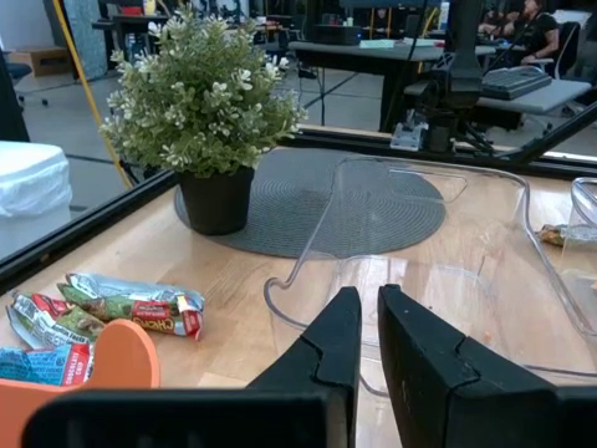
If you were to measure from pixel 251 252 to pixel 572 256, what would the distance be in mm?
367

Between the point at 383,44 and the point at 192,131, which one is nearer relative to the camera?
the point at 192,131

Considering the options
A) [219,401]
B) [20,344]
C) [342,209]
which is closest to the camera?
[219,401]

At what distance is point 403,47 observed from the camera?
1270mm

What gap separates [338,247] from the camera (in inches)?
17.98

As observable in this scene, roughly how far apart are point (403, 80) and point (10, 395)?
1177mm

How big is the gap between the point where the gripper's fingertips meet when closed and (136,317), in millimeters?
269

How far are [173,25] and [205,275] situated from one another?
23.0 centimetres

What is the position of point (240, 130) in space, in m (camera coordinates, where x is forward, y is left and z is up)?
(0.378, 0.053, 0.087)

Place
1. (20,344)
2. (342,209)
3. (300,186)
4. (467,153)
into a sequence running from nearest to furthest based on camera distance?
(20,344), (342,209), (300,186), (467,153)

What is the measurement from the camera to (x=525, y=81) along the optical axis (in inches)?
43.32

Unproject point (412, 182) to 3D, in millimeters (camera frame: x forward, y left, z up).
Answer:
(639, -184, 67)

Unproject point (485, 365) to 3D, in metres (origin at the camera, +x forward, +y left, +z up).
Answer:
(0.061, -0.030, -0.022)

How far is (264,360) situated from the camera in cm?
30.9

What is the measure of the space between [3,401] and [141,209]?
36.1 centimetres

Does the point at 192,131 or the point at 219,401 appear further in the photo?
the point at 192,131

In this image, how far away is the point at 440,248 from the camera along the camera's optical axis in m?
0.456

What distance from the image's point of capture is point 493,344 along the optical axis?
31.9cm

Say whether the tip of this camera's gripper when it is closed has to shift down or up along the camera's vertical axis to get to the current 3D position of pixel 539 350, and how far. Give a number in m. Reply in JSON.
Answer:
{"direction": "down", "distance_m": 0.083}

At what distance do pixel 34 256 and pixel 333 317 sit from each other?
0.420m

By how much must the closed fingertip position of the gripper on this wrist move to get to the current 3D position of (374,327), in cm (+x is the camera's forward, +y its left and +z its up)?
(23.1, -4.7, -6.8)

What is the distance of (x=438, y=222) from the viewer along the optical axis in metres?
0.514

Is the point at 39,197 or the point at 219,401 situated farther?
the point at 39,197

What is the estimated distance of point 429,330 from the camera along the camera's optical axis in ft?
0.249

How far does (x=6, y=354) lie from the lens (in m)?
0.264

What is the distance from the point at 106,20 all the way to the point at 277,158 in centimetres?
493.4

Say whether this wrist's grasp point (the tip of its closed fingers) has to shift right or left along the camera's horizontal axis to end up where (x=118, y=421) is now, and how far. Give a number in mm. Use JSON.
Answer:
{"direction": "left", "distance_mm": 34}
